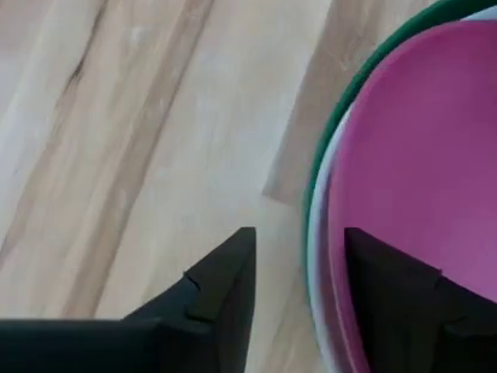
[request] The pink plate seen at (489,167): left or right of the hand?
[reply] right
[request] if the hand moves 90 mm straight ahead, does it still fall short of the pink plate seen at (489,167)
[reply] no
